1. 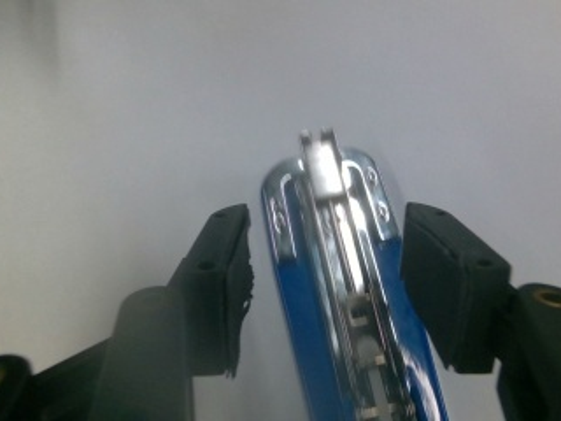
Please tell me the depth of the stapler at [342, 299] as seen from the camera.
13.4 cm.

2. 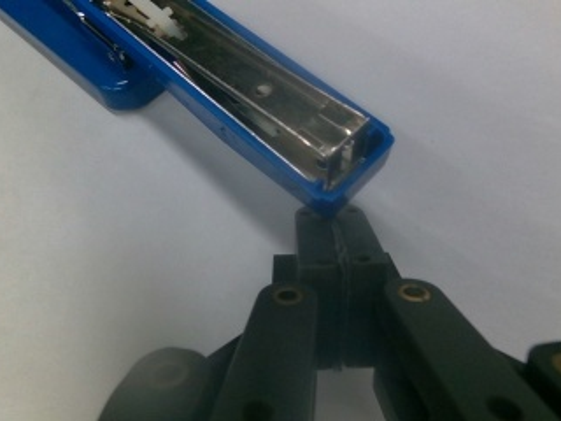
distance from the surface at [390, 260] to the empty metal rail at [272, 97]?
5.0 cm.

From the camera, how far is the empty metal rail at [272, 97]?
9.8 cm.

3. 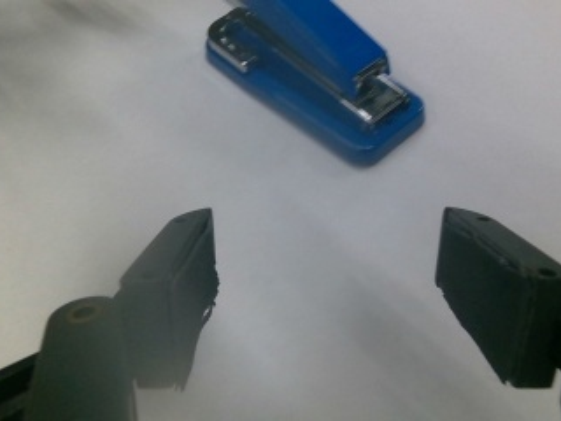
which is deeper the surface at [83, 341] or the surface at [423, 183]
The surface at [423, 183].

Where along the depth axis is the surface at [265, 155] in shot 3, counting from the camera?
18.6 cm.

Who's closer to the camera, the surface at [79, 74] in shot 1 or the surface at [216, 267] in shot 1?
The surface at [216, 267] in shot 1.

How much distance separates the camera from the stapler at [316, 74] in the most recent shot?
17.9 cm.

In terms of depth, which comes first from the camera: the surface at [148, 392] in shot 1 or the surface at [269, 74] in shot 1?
The surface at [148, 392] in shot 1.

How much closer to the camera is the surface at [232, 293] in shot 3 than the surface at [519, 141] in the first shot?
2.8 cm.

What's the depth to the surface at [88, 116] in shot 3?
21.8 cm.

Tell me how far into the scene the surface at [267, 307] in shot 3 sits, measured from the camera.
14.7 cm.

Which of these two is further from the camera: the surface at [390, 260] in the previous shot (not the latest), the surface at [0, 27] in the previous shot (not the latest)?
The surface at [0, 27] in the previous shot (not the latest).

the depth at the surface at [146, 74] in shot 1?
22.3 cm.

